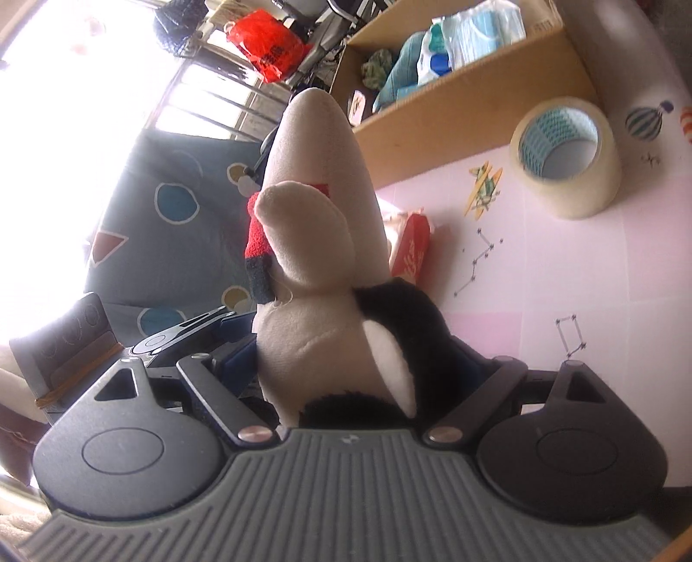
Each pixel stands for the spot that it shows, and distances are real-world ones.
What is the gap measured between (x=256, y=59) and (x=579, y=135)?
1242 mm

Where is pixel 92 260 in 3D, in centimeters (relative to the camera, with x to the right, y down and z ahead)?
(-111.8, -2.4, 109.3)

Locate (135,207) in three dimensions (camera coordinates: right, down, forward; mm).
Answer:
(-949, -258, 1199)

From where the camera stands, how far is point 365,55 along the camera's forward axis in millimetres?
550

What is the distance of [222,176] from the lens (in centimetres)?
142.2

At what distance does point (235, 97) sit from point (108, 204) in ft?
2.877

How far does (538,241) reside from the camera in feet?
0.925

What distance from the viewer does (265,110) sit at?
5.318 ft

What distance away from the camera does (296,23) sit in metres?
1.299

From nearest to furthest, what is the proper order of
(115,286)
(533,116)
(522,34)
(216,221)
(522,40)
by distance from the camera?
(522,40), (533,116), (522,34), (115,286), (216,221)

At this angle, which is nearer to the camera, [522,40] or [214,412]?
[214,412]

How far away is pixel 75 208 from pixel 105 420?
185.6cm

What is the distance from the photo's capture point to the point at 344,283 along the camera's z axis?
10.1 centimetres

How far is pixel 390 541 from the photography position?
0.033 metres

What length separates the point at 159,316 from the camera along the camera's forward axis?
1241mm

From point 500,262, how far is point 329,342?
27.1 centimetres

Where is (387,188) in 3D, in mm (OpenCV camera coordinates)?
(60, -125, 512)

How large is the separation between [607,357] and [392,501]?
25.8 centimetres

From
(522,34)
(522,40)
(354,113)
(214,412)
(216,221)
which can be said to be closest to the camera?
(214,412)

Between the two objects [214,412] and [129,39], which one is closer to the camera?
[214,412]

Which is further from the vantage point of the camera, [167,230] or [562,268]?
[167,230]

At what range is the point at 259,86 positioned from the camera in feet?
5.218

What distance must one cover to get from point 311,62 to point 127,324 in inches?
52.23
